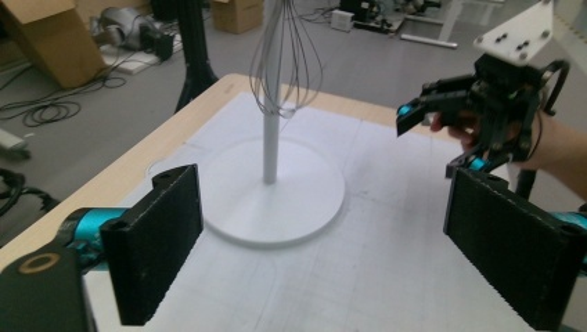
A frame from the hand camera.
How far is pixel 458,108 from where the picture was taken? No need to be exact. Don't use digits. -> thirty-three centimetres
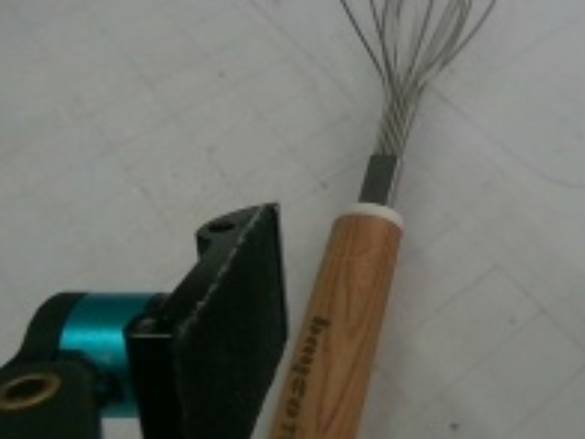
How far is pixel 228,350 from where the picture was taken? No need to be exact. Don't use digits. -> nine centimetres
